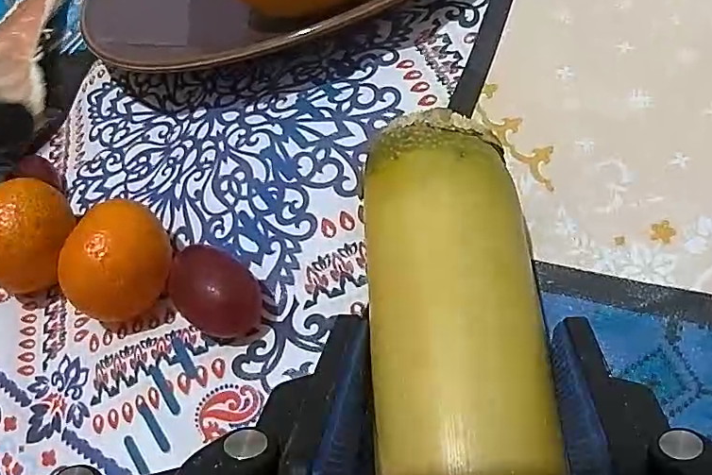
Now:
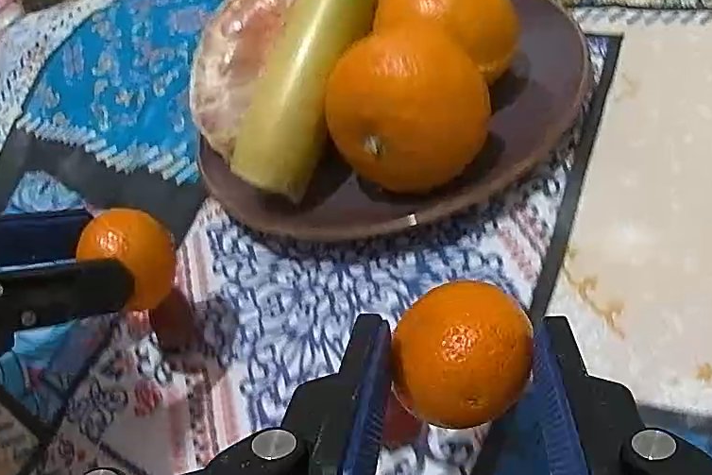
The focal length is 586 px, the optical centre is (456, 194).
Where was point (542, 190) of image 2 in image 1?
[457, 19]
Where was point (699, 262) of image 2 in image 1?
[652, 98]
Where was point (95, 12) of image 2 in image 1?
out of view
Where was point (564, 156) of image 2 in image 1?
out of view
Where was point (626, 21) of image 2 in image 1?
out of view
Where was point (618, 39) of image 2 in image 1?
out of view
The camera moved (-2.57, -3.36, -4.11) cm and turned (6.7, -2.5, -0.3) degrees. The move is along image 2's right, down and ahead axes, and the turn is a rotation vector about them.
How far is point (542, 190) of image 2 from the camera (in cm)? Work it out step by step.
Same point in image 1: (457, 19)
Lens distortion: small
Without the rotation = (457, 19) rotated by (-6.7, 2.5, 0.3) degrees = (483, 91)
Shift in y = 91 − 190 = -99 px
Pixels from centre = 91 − 194 = -103 px
Depth = (focal length × move down − pixels from centre × move ahead) ÷ shift = (586 × (-3.36) − (-103) × (-4.11)) ÷ (-99) = (-1968.96 − 423.33) ÷ (-99) = -2392.29 ÷ (-99) = 24.2 cm
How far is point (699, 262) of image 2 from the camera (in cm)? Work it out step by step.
Same point in image 1: (652, 98)
Lens distortion: too large to triangulate
Estimated depth ≈ 20.0 cm
